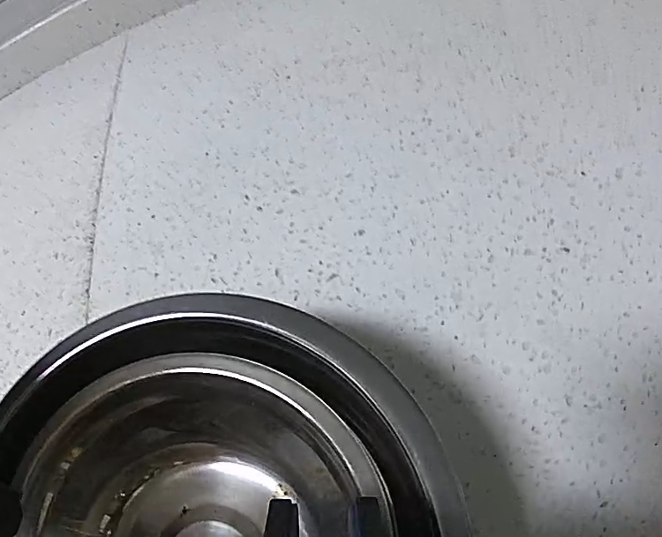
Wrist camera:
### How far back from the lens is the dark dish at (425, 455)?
4.6 inches.

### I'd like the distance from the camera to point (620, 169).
8.7 inches.

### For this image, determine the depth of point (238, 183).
10.3 inches.

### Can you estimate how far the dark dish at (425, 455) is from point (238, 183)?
7.1 inches.

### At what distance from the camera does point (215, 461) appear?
5.7 inches.

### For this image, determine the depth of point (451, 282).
8.0 inches.

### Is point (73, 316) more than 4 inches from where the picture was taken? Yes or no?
Yes.

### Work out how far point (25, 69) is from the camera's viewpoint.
16.5 inches.

